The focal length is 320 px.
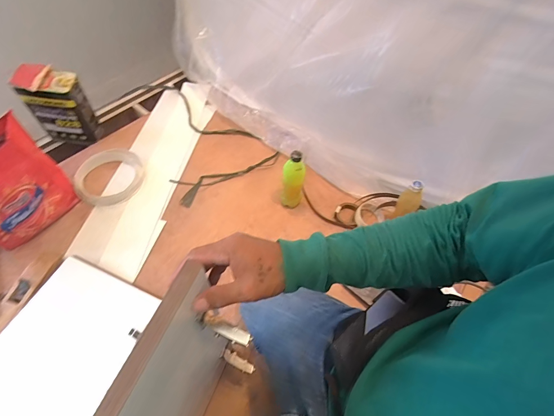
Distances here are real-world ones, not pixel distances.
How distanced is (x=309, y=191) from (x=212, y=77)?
0.642 meters

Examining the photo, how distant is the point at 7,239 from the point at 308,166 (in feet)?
2.871

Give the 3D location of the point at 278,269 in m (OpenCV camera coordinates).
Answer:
(0.002, 0.071, 0.369)

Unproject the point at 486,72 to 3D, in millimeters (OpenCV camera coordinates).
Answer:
(451, -291, 693)

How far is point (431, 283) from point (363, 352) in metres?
0.139

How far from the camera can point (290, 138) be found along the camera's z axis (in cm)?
113.0

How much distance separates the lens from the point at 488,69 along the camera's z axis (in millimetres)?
694

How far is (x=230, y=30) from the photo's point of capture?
1.131m

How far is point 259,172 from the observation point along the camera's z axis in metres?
1.064

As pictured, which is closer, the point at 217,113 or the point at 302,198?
the point at 302,198

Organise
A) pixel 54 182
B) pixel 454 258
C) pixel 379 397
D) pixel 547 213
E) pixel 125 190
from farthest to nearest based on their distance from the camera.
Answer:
pixel 125 190 > pixel 54 182 > pixel 454 258 > pixel 379 397 > pixel 547 213

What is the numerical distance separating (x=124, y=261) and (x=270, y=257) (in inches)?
25.91

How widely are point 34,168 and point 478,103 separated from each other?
1110 millimetres

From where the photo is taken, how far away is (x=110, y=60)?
4.583 feet

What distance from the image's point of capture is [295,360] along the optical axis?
1.774ft

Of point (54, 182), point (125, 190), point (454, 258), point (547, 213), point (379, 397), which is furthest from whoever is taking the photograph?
point (125, 190)

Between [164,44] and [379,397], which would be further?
[164,44]

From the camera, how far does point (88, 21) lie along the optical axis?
1.303 m

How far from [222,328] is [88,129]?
3.312 ft

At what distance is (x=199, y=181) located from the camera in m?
1.058

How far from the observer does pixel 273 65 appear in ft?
3.774

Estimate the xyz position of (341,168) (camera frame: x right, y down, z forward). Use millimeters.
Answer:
(213, -129, 1065)

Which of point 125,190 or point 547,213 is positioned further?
point 125,190
